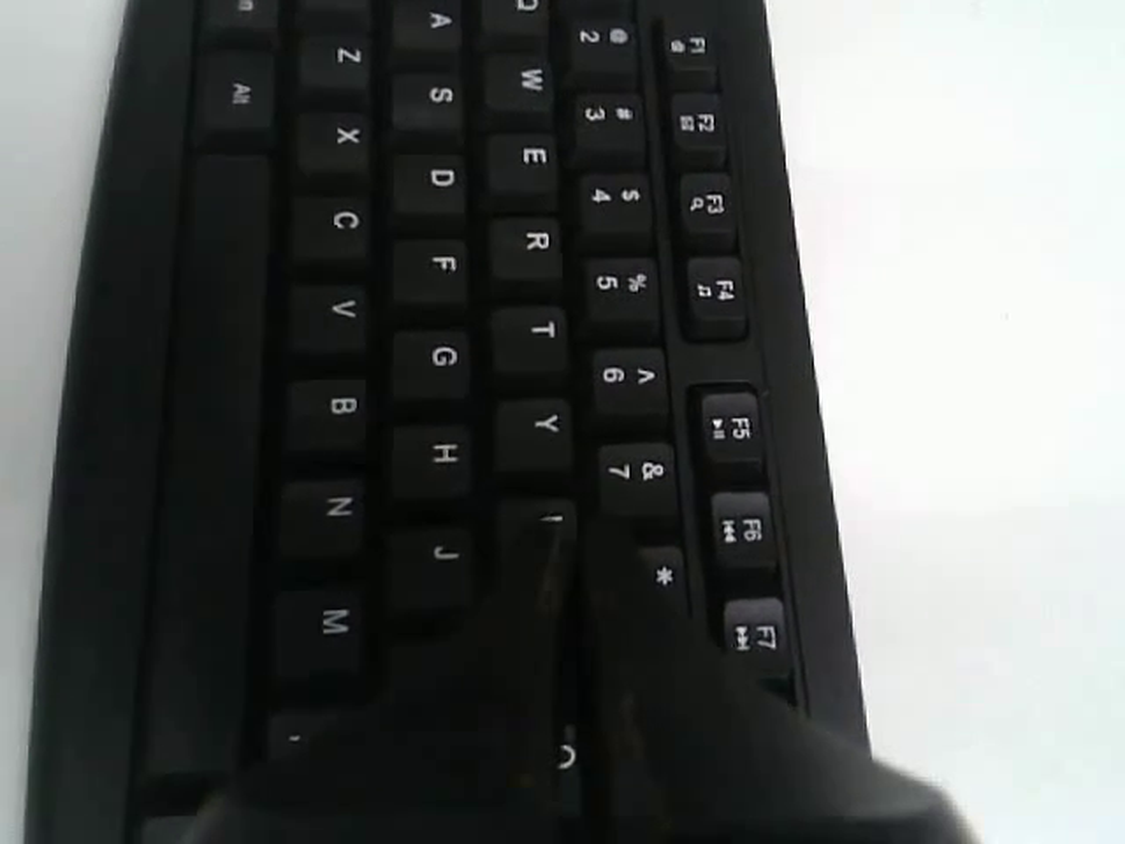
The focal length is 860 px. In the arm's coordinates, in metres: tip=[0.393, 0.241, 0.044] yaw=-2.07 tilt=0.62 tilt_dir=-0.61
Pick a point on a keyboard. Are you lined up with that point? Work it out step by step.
Keyboard: at (440, 282)
Going straight down, the gripper lands at: (549, 627)
Offset right in the picture ≈ -0.022 m
Offset up in the picture ≈ 0.065 m
Picture right, in the arm's axes = (cos(yaw), sin(yaw)) = (cos(-2.07), sin(-2.07)) = (-0.479, -0.878)
Picture up, in the arm's axes = (-sin(yaw), cos(yaw)) = (0.878, -0.479)
Move = offset right × picture right + offset up × picture up = -0.022 × (-0.479, -0.878) + 0.065 × (0.878, -0.479) = (0.068, -0.012) m
New position = tip + move = (0.393, 0.241) + (0.068, -0.012) = (0.461, 0.229) m
Distance to move = √(0.068² + (-0.012)²) = 0.069 m
Lined up (within 0.02 m)? 0.069 ≥ 0.02, so no
